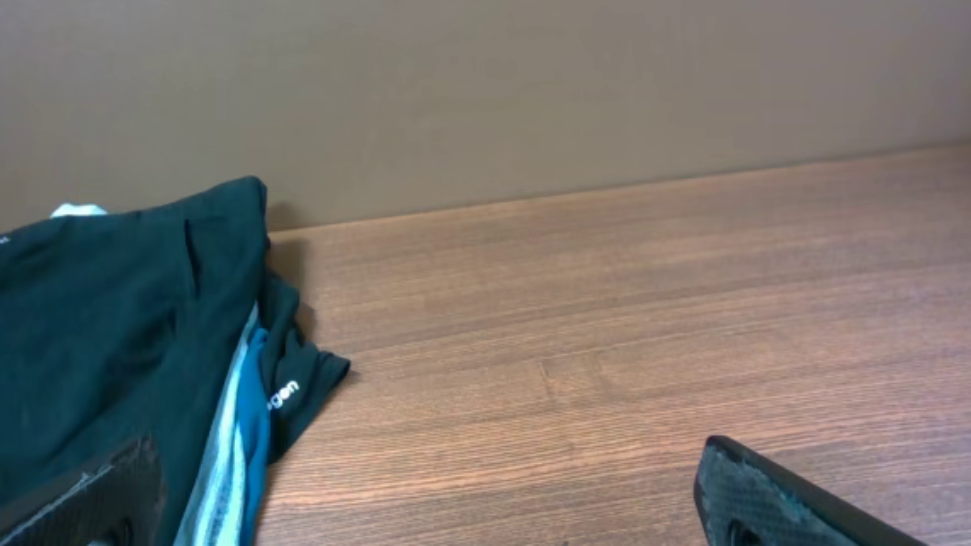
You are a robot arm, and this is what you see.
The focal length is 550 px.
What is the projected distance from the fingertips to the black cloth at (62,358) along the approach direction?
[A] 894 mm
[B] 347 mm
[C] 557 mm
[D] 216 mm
[D] 216 mm
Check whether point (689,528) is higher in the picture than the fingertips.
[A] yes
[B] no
[B] no
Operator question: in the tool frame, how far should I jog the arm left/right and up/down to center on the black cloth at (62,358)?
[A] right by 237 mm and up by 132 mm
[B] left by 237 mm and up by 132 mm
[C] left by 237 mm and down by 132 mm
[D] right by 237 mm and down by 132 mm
[C] left by 237 mm and down by 132 mm
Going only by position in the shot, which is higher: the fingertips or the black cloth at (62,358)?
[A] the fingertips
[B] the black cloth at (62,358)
[B] the black cloth at (62,358)
